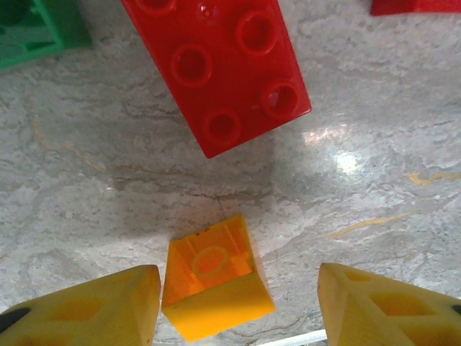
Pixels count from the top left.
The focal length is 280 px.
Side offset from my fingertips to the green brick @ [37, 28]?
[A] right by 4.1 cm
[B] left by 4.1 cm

[B]

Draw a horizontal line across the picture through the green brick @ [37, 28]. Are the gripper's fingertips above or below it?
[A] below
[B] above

[A]

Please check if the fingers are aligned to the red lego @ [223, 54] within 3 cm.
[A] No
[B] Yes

[A]

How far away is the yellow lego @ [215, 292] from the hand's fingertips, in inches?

0.4 in

